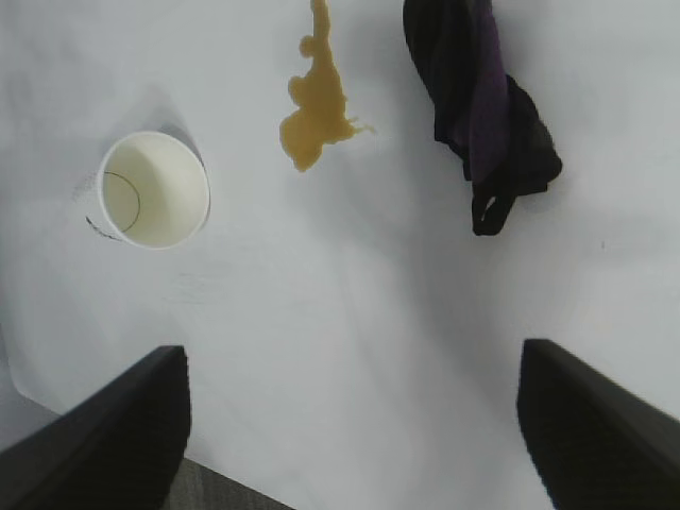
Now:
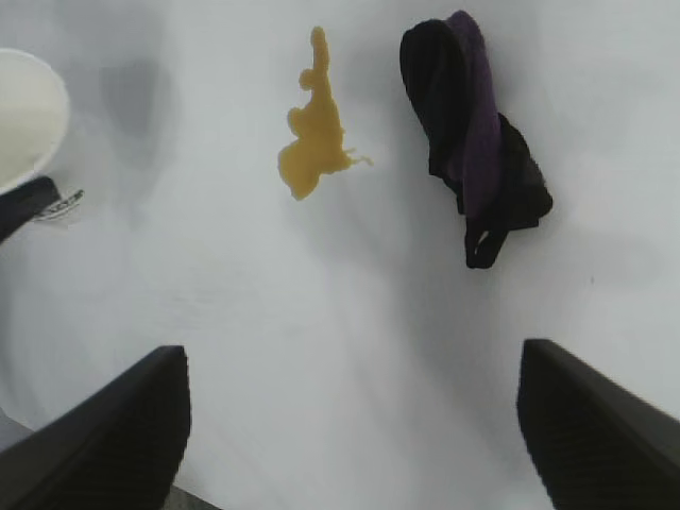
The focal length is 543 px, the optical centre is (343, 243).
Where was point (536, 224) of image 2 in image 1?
[544, 189]
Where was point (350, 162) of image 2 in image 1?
[353, 130]
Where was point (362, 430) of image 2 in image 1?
[370, 401]
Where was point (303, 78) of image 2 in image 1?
[303, 44]
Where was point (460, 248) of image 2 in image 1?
[467, 214]
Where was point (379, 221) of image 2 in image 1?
[384, 191]
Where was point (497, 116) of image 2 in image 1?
[505, 77]
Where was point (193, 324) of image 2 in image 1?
[199, 299]
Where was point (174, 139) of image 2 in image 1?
[174, 113]
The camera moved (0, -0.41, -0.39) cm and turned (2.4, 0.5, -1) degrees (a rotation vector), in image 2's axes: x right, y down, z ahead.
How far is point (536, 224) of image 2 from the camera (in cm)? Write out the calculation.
Same point in image 1: (544, 189)
Lens distortion: small
Without the rotation = (544, 189) rotated by (-2.4, -0.5, 1) degrees = (539, 215)
Parallax in y = 215 − 224 = -9 px, too small to triangulate
Depth by eye ≈ 26.3 cm
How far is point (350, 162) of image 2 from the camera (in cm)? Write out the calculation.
Same point in image 1: (353, 130)
Lens distortion: small
Without the rotation = (353, 130) rotated by (-2.4, -0.5, 1) degrees = (350, 154)
Parallax in y = 154 − 162 = -8 px, too small to triangulate
Depth by eye ≈ 34.0 cm
